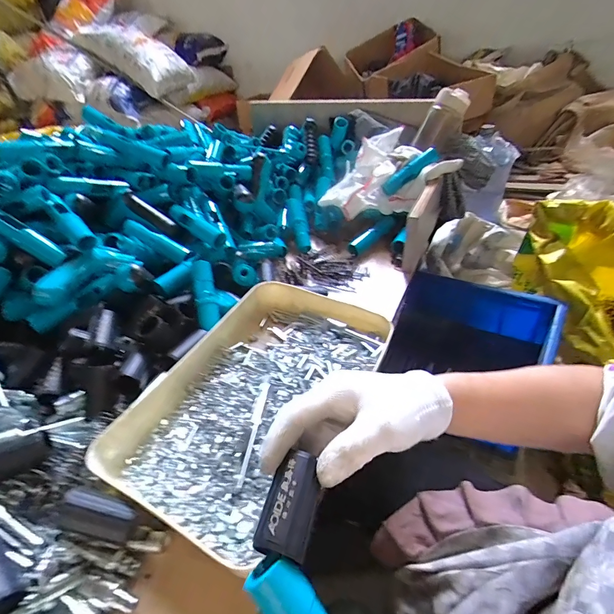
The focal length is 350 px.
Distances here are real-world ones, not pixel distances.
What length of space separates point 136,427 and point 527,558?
0.462 metres

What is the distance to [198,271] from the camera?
1.725ft

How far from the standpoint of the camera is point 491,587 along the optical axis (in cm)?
37.9

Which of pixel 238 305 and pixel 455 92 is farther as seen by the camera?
pixel 455 92

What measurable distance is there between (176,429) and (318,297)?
0.255 meters

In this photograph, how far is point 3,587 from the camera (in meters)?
0.273

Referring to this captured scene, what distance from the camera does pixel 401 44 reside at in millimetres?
2088

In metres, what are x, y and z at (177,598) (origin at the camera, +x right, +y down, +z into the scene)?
(-0.111, 0.249, 0.300)

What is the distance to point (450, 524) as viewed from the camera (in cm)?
43.9

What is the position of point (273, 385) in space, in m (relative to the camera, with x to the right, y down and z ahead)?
(-0.040, 0.094, 0.420)

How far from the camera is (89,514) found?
29.8 cm

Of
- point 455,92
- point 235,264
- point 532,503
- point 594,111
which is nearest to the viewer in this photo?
point 532,503

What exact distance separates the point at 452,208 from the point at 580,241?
0.260 metres

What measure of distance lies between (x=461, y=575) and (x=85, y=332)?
22.04 inches

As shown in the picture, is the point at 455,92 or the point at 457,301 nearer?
the point at 455,92

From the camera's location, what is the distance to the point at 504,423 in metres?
0.315

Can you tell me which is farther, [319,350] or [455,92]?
[455,92]

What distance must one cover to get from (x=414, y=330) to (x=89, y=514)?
0.722m

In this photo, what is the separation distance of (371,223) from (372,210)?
0.048 meters

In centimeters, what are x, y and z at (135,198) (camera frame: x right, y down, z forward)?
(-28.8, -18.1, 58.7)

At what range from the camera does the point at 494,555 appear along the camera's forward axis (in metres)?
0.403

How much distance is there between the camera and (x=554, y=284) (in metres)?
0.690

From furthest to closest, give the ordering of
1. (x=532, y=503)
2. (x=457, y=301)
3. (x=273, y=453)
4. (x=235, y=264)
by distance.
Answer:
1. (x=457, y=301)
2. (x=235, y=264)
3. (x=532, y=503)
4. (x=273, y=453)
